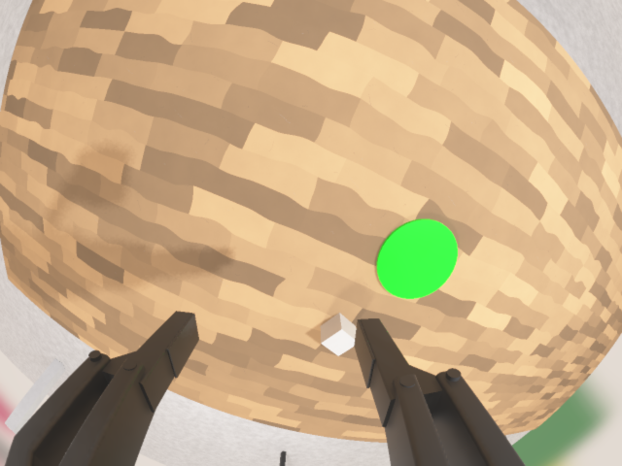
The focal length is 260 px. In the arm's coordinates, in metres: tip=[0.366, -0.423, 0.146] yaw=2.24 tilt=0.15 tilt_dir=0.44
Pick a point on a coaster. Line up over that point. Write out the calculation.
Coaster: at (417, 258)
Spot straight below the gripper: (295, 220)
Offset right in the picture ~ 0.122 m
Offset up in the picture ~ -0.034 m
Picture right, in the arm's axes = (cos(yaw), sin(yaw)) = (cos(2.24), sin(2.24)) = (-0.620, 0.784)
Picture up, in the arm's axes = (-sin(yaw), cos(yaw)) = (-0.784, -0.620)
Move = offset right * picture right + offset up * picture up = 0.122 * (-0.620, 0.784) + (-0.034) * (-0.784, -0.620) = (-0.049, 0.117) m
New position = tip + move = (0.366, -0.423) + (-0.049, 0.117) = (0.317, -0.306) m
Distance to move = sqrt((-0.049)**2 + 0.117**2) = 0.127 m
Lined up to begin with (within 0.02 m)? 0.127 >= 0.02, so no
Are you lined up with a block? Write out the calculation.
Block: at (338, 334)
Spot straight below the gripper: (295, 220)
Offset right in the picture ~ 0.046 m
Offset up in the picture ~ -0.110 m
Picture right, in the arm's axes = (cos(yaw), sin(yaw)) = (cos(2.24), sin(2.24)) = (-0.620, 0.784)
Picture up, in the arm's axes = (-sin(yaw), cos(yaw)) = (-0.784, -0.620)
Move = offset right * picture right + offset up * picture up = 0.046 * (-0.620, 0.784) + (-0.110) * (-0.784, -0.620) = (0.058, 0.104) m
New position = tip + move = (0.366, -0.423) + (0.058, 0.104) = (0.424, -0.319) m
Distance to move = sqrt(0.058**2 + 0.104**2) = 0.119 m
Lined up (within 0.02 m)? 0.119 >= 0.02, so no
